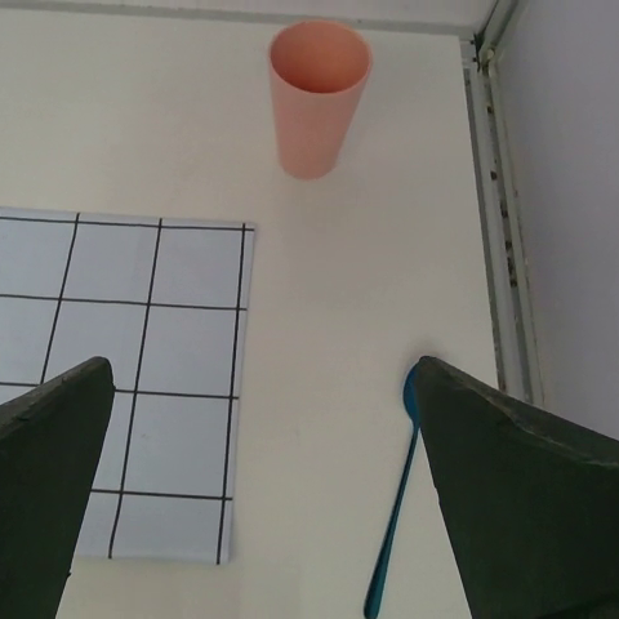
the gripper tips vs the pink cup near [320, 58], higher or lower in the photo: Lower
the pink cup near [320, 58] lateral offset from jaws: Right 5.1 cm
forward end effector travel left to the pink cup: 38.0 cm
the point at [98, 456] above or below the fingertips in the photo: Below
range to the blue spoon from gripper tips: 31.7 cm
